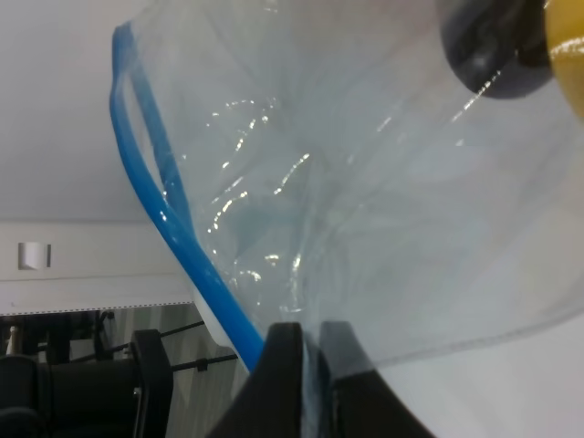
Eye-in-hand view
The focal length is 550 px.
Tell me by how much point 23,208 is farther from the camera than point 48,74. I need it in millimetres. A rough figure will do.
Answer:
213 millimetres
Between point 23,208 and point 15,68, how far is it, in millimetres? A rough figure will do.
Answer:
322 millimetres
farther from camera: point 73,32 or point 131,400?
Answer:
point 73,32
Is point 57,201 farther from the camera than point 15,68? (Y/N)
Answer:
Y
